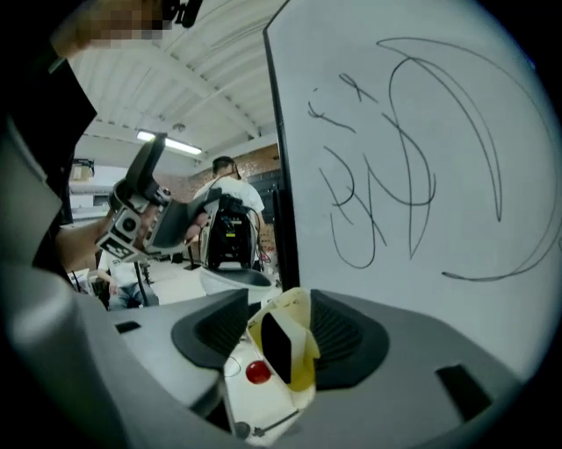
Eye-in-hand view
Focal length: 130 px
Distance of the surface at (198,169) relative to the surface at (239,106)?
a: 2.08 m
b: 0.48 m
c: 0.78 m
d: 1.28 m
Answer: a
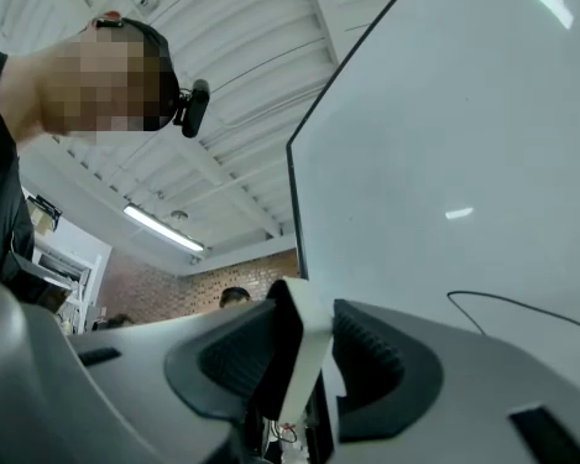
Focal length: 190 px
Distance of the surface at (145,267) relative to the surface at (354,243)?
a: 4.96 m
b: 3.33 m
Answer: a
